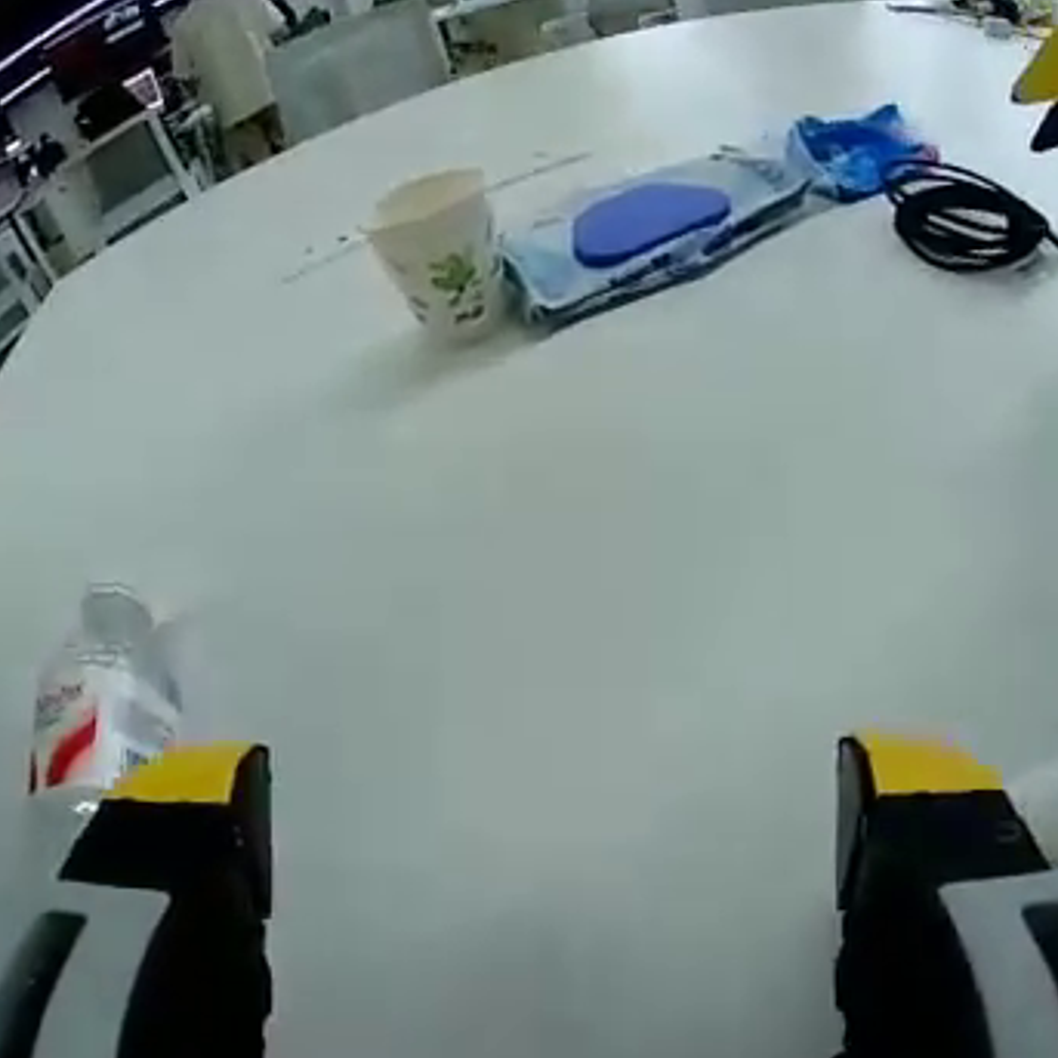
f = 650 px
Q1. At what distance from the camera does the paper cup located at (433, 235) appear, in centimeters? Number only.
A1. 30.7

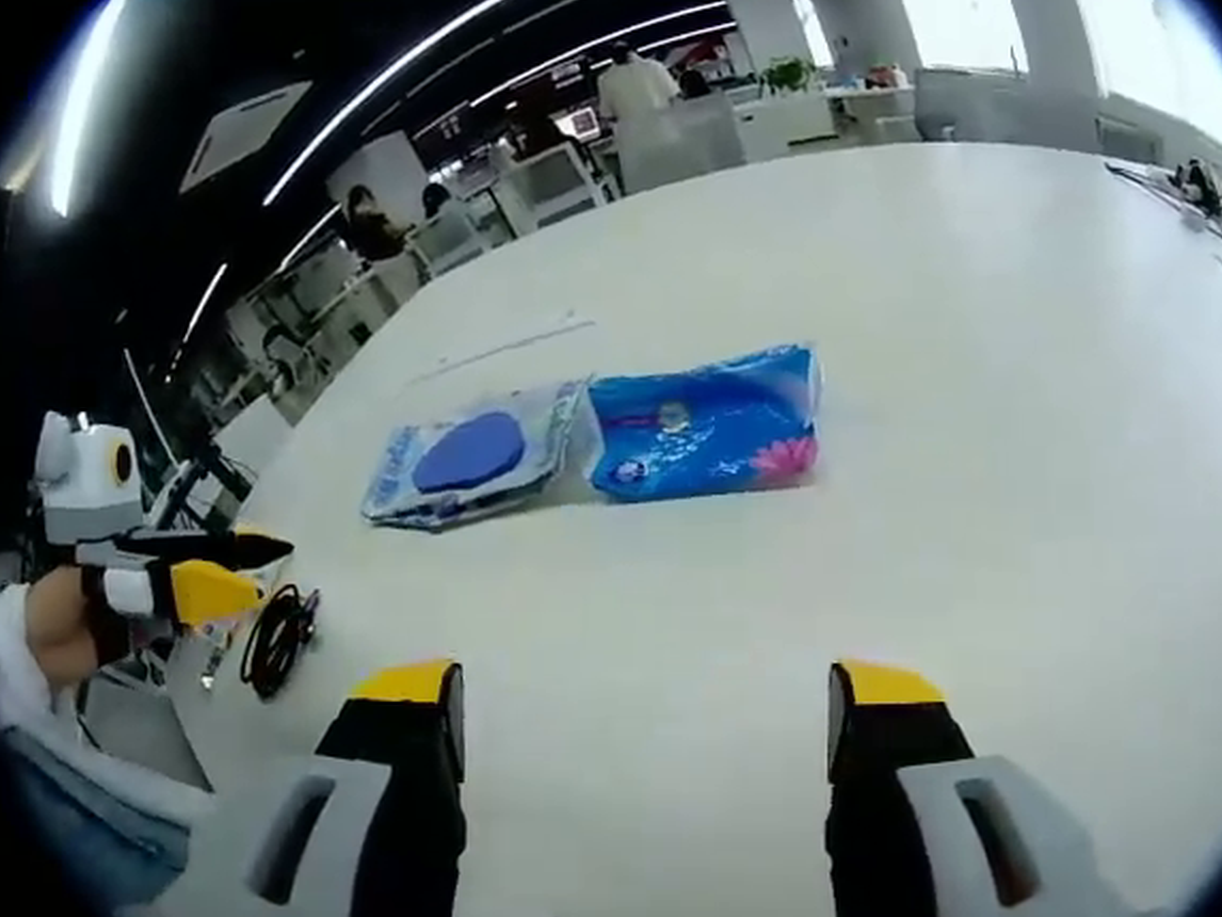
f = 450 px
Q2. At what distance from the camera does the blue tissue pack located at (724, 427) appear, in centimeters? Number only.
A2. 25.0

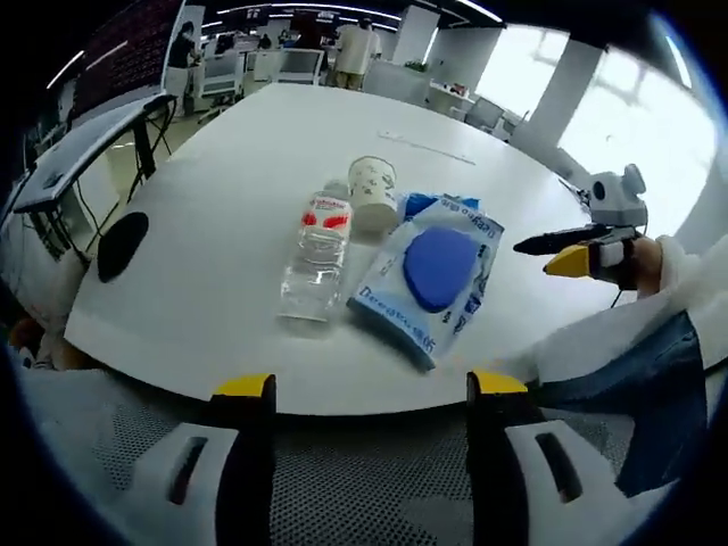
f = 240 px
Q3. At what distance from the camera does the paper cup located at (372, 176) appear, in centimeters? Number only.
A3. 27.9

